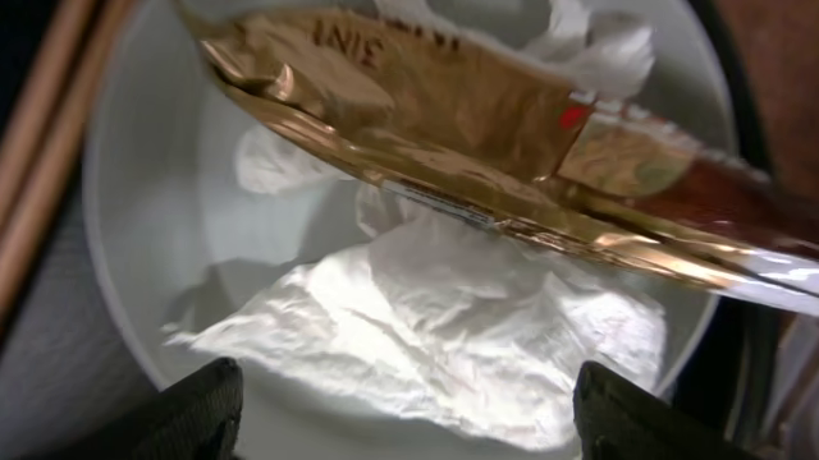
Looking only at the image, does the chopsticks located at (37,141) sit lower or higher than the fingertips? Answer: Higher
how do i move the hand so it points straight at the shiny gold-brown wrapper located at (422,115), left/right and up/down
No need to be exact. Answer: Right 0 cm, up 5 cm
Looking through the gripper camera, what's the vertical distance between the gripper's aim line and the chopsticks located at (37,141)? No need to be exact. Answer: Up 4 cm
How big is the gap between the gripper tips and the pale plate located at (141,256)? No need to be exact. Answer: 10 cm
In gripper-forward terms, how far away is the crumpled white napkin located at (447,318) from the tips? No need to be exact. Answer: 3 cm
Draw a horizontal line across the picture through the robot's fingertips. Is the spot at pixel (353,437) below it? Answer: Yes
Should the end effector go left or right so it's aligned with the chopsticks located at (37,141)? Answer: Left
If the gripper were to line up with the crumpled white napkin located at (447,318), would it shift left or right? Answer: Right
